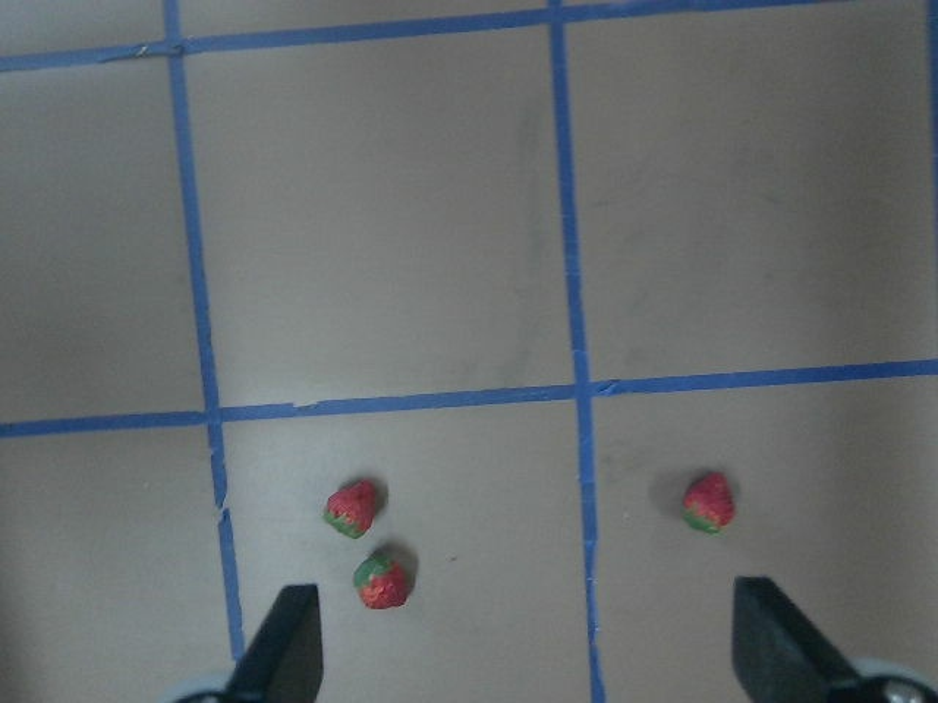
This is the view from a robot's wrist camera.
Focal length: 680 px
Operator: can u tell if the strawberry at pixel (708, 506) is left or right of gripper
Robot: right
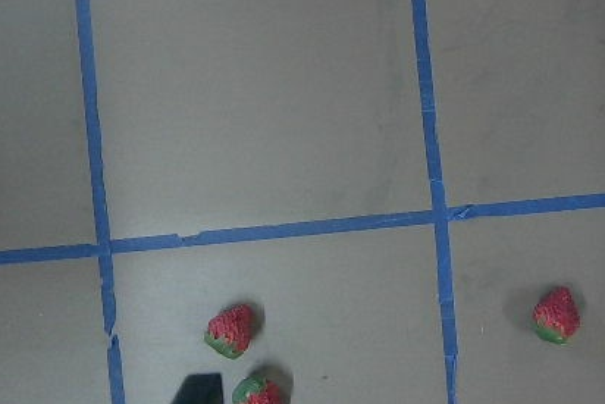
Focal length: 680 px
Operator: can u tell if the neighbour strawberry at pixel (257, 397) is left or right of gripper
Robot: left
